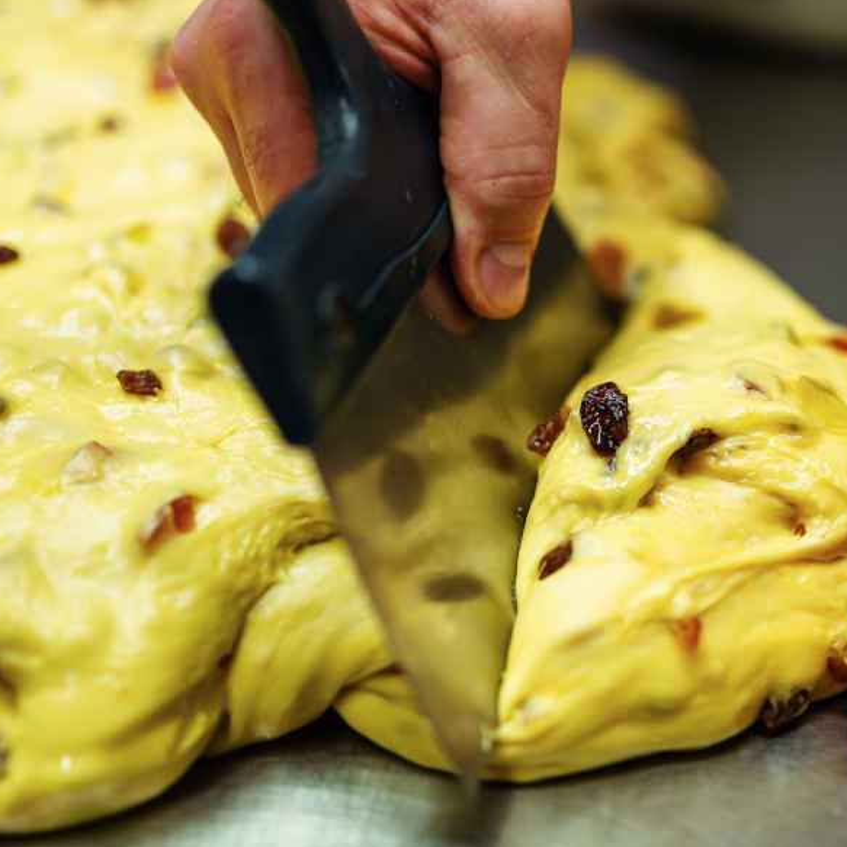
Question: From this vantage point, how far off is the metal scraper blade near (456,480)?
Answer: 49.3 centimetres

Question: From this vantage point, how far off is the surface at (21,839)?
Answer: 47.2 centimetres

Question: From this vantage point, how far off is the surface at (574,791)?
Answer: 48.7 centimetres

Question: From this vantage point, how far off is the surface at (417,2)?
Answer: 49.9 centimetres

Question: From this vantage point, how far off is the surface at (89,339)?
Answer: 52.9 centimetres

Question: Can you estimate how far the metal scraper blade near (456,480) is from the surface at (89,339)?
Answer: 11.4 centimetres

